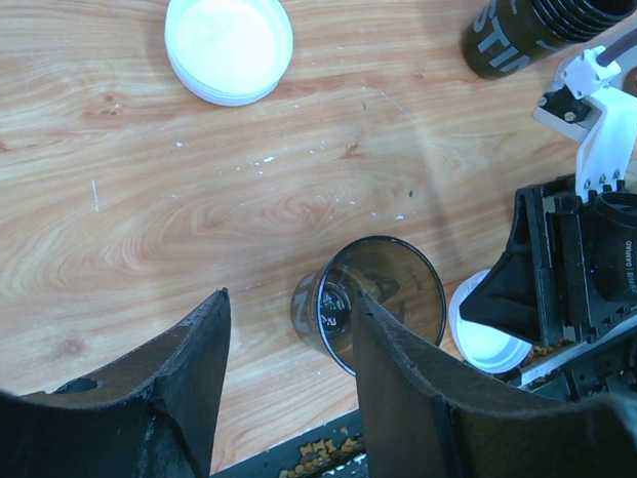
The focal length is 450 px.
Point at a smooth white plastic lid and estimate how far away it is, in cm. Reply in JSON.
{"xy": [228, 36], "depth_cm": 32.9}
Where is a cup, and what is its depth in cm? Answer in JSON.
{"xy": [379, 267], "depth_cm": 30.8}
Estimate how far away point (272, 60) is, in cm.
33.4
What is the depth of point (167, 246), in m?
0.321
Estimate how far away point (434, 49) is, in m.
0.429
